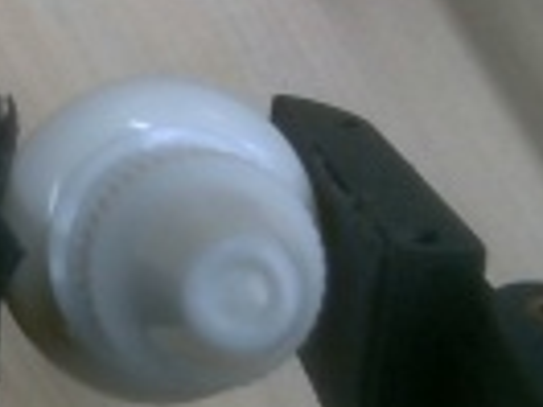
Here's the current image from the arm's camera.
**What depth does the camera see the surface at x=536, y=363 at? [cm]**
Approximately 7.1 cm

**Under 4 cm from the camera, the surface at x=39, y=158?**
No

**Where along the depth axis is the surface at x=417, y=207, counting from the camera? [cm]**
Approximately 8.6 cm

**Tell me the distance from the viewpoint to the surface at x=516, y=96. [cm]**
Approximately 18.7 cm

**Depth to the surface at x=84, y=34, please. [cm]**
Approximately 16.3 cm

